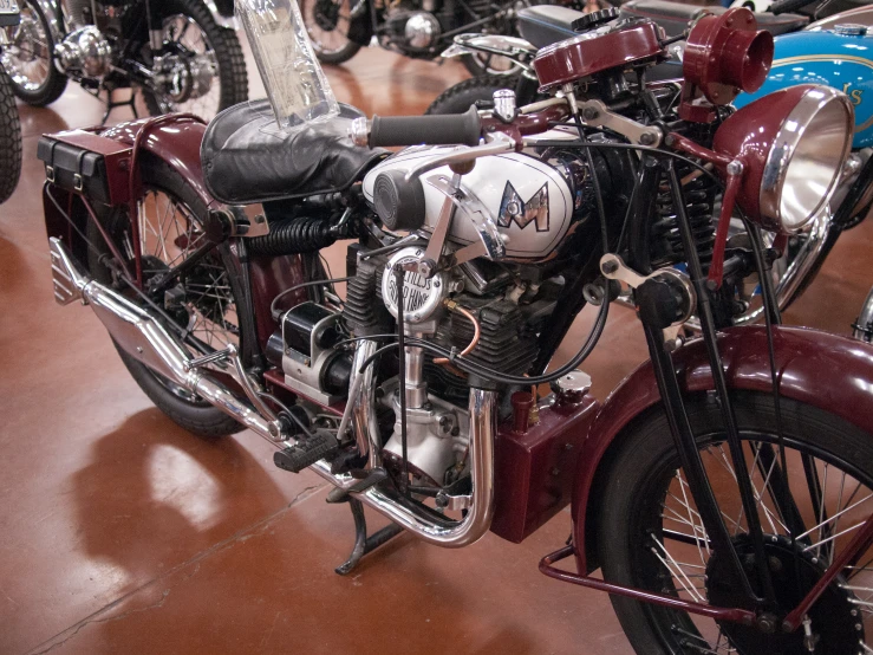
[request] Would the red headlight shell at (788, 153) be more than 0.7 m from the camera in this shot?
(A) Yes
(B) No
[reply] A
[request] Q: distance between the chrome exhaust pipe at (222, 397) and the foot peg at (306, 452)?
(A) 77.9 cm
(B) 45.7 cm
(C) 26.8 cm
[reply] C
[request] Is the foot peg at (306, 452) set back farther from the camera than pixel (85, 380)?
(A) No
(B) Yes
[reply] A
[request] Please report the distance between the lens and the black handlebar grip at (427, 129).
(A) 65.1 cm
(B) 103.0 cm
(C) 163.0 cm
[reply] C
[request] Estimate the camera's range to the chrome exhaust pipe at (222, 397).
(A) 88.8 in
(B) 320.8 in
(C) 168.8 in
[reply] A
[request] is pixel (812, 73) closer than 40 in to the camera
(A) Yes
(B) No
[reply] B
